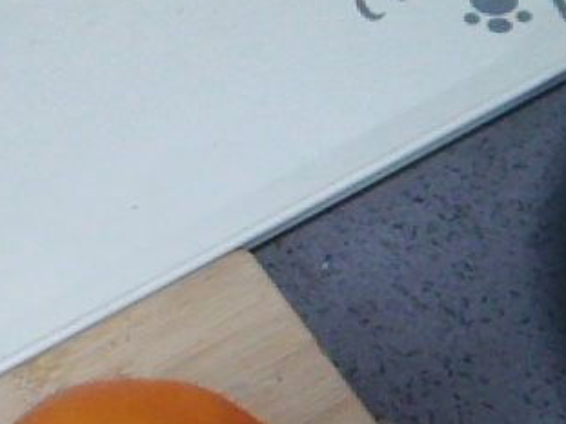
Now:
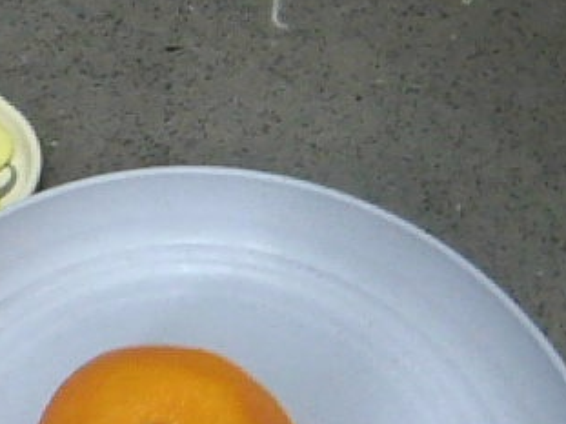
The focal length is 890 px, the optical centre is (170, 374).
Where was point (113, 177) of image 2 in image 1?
out of view
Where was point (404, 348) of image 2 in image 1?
out of view
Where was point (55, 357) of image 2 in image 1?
out of view
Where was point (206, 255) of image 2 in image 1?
out of view
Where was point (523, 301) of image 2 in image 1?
out of view
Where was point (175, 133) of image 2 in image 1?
out of view
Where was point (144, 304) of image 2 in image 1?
out of view
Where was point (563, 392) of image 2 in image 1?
out of view
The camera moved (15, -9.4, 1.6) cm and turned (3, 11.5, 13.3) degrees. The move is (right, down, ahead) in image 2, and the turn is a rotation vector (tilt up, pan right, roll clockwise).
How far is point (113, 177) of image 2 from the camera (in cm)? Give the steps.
Match in image 1: out of view, so can't triangulate
Depth ≈ 28.4 cm
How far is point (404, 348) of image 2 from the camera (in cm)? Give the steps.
Match in image 1: out of view, so can't triangulate
Depth ≈ 28.5 cm
